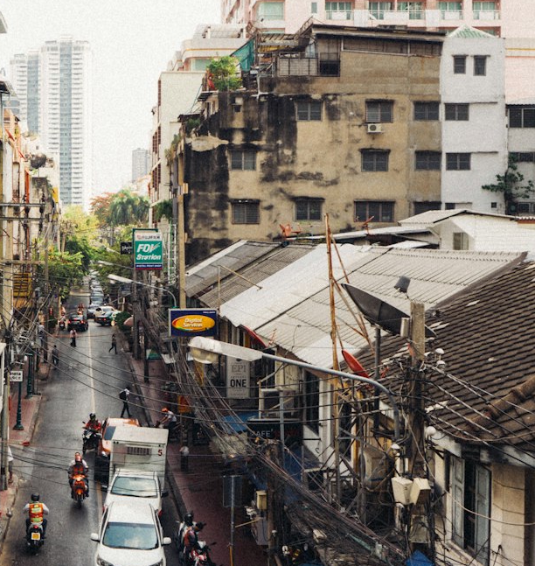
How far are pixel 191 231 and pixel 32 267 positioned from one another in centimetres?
822

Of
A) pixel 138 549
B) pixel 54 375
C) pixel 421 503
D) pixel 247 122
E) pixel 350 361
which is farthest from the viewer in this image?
pixel 54 375

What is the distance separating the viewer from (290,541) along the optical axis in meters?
24.0

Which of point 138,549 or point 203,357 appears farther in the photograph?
point 138,549

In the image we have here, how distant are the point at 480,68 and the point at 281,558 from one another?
40.4 meters

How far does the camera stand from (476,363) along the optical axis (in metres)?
15.3

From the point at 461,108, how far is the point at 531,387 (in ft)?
142

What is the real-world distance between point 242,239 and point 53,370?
62.0ft

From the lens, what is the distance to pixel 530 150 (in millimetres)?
54658

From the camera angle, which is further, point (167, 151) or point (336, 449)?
point (167, 151)

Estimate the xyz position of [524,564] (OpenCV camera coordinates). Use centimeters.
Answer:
(323, 353, 1251)

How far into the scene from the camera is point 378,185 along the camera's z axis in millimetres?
53903

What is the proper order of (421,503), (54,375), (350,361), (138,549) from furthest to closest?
1. (54,375)
2. (138,549)
3. (350,361)
4. (421,503)

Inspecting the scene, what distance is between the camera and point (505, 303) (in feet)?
59.3

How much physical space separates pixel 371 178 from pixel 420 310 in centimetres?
4342

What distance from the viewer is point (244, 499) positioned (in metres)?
32.3

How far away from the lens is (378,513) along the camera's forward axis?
16.6 metres

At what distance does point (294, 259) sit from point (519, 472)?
24.1 meters

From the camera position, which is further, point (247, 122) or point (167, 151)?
point (167, 151)

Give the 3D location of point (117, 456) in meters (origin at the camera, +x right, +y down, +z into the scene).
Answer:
(-4.93, 5.70, 33.60)

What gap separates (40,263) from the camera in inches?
2188

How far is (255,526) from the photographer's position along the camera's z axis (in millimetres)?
27381

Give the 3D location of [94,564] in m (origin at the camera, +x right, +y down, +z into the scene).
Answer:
(-4.46, 7.29, 26.56)
